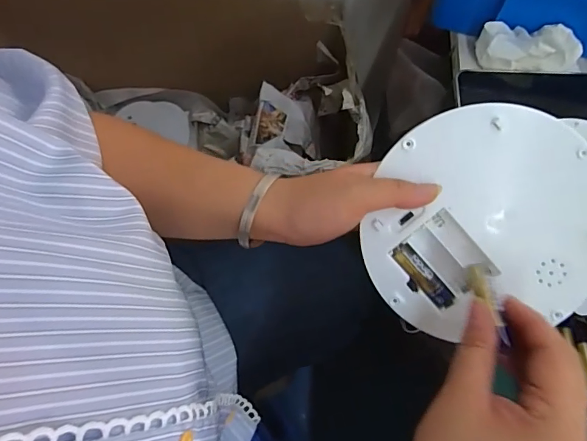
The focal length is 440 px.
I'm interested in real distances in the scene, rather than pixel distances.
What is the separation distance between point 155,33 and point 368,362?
2.702ft

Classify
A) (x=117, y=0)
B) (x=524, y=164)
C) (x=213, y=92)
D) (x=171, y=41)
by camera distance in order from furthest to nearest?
(x=213, y=92) > (x=171, y=41) > (x=117, y=0) > (x=524, y=164)

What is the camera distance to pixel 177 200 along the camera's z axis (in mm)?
312

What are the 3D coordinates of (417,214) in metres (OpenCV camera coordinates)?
(0.079, -0.004, 0.278)

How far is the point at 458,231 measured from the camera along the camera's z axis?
0.931ft

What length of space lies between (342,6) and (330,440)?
0.875m

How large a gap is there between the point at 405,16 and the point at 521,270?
586mm

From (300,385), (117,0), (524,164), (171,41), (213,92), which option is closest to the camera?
(524,164)

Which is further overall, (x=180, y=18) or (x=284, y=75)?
(x=284, y=75)

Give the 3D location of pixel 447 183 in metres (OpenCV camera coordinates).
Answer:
(0.096, -0.023, 0.271)

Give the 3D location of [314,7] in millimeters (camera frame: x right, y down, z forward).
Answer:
(33, -326, 680)

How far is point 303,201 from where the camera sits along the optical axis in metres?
0.274

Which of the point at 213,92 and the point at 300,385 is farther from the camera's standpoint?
the point at 300,385

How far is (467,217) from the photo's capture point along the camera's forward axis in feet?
0.893

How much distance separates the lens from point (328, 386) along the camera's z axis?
105.5 centimetres

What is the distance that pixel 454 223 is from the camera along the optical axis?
0.928ft

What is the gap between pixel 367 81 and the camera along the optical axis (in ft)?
2.690

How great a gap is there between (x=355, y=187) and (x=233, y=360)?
0.699 feet

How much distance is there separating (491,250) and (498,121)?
79mm

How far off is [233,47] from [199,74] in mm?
111

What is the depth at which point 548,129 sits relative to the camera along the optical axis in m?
0.251

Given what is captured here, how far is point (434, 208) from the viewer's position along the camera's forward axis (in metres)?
0.276

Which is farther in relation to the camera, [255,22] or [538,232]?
[255,22]
